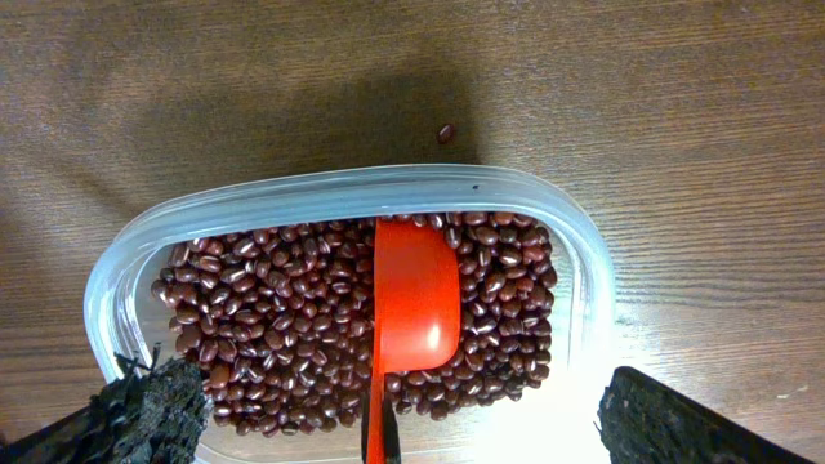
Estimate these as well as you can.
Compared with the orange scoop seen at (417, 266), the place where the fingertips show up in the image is lower.
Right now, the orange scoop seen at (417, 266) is 4.9 centimetres from the gripper tips.
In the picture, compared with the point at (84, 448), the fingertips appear higher.
